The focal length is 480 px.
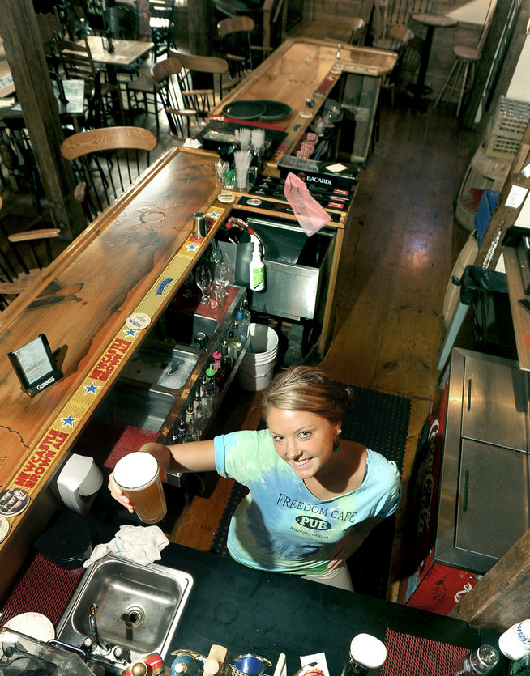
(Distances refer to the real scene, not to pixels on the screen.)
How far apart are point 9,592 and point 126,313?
125 cm

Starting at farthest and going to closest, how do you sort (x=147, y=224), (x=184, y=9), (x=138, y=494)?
(x=184, y=9) → (x=147, y=224) → (x=138, y=494)

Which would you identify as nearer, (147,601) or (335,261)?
(147,601)

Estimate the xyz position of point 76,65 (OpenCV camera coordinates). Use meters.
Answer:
(-2.54, -3.68, 6.29)

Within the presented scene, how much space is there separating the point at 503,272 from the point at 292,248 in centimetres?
150

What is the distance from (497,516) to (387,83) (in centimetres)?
759

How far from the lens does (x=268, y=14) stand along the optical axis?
24.8 feet

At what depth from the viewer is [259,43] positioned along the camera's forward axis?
8730 millimetres

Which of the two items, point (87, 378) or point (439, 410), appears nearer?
point (87, 378)

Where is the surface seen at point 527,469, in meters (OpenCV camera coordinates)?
(1.26, 0.63, 2.31)

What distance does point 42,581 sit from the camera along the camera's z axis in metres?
1.69

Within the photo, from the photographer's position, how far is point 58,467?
181 centimetres

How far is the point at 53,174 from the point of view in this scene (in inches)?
172

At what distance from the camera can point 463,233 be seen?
209 inches

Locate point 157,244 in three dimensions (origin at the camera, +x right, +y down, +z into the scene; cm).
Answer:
(-65, -57, 286)

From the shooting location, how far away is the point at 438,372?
3.81 meters

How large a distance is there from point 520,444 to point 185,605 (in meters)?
1.77

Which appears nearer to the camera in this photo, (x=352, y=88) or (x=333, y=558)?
(x=333, y=558)

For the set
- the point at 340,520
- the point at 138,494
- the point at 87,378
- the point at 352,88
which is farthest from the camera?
the point at 352,88

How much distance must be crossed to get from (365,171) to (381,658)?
19.7 feet

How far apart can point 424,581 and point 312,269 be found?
5.88 feet

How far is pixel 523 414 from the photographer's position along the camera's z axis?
2.53 m

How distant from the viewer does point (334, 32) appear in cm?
821
